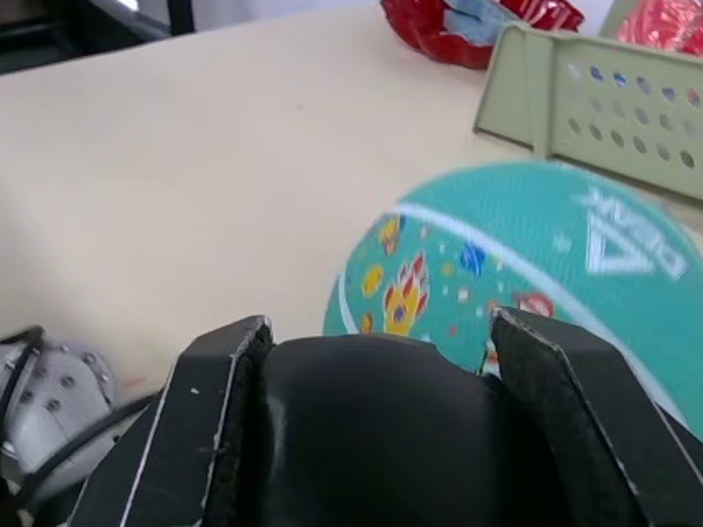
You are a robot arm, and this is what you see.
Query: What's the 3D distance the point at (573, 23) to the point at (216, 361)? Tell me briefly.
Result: Just about 32.4 inches.
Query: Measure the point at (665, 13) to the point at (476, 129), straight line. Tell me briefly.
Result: That's roughly 9.1 inches.
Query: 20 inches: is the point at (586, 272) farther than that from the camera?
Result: No
